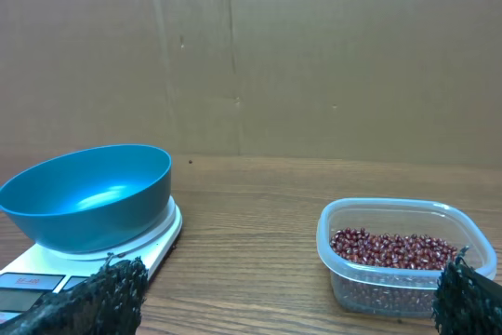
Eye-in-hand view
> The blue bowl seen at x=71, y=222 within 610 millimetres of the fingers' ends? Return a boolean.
True
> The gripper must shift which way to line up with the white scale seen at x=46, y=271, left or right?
Left.
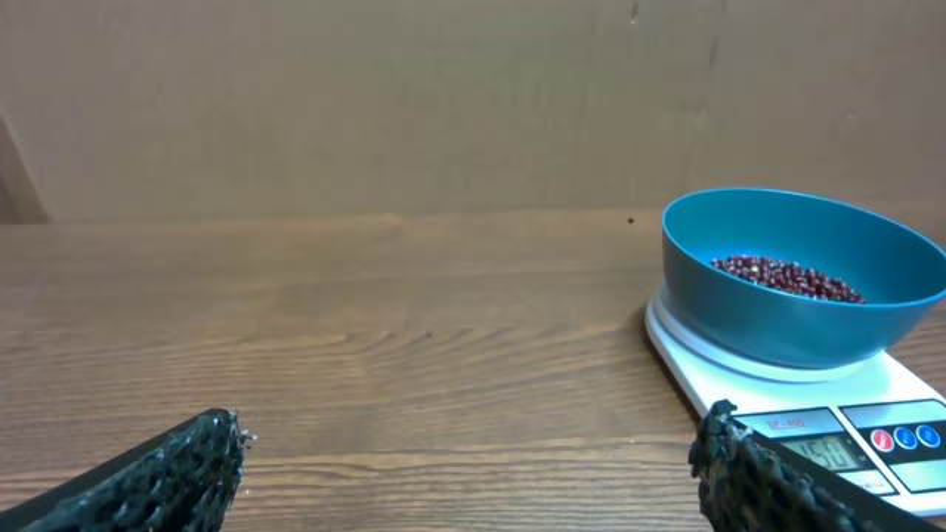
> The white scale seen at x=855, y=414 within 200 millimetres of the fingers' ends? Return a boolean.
False
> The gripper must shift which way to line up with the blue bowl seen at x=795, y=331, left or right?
Right.
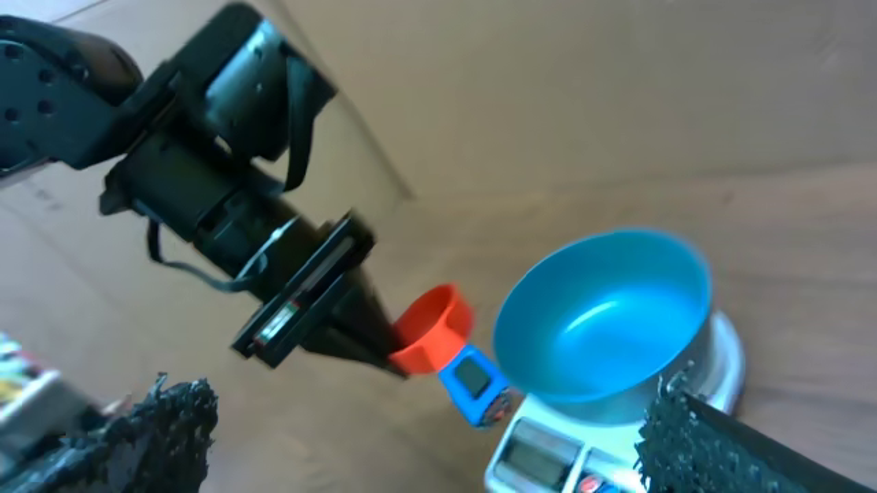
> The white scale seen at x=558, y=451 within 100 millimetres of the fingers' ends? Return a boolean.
False
